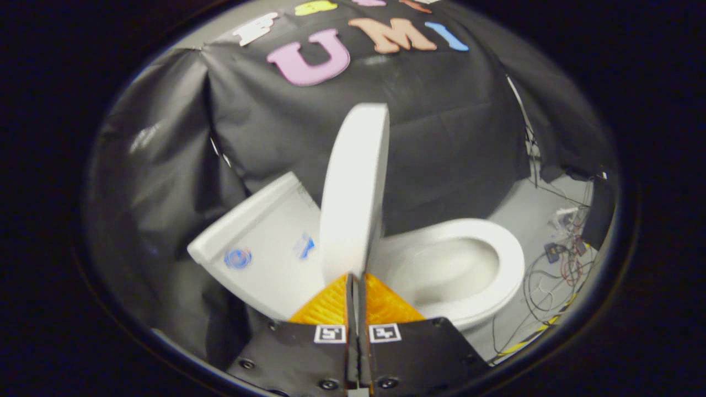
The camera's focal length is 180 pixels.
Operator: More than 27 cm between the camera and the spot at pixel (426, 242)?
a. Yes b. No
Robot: a
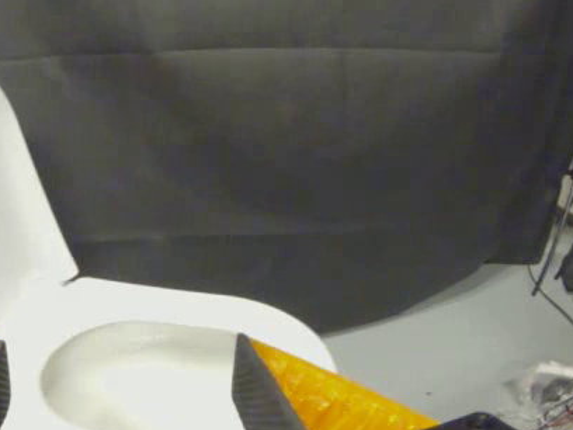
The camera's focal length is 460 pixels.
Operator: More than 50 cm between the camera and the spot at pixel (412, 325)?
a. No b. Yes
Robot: b
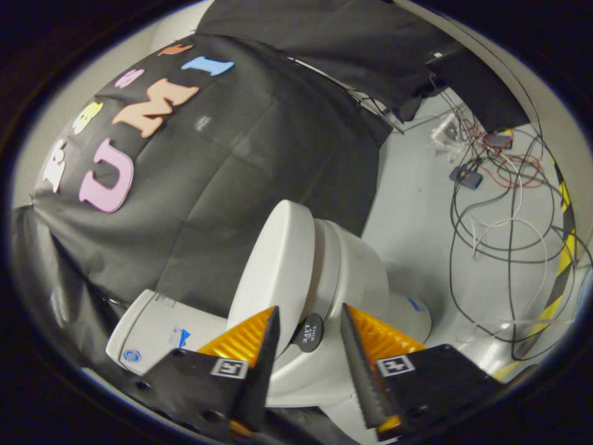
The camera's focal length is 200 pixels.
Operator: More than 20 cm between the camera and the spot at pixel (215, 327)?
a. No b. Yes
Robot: b
